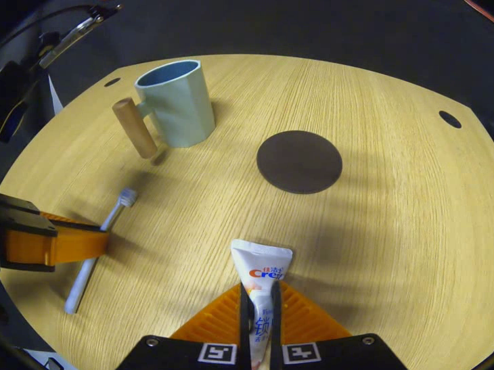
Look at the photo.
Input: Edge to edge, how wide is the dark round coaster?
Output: About 8.2 cm
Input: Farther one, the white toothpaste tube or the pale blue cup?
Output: The pale blue cup
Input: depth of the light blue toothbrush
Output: About 17.8 cm
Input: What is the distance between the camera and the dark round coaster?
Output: About 19.5 cm
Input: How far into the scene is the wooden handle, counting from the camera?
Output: About 15.6 cm
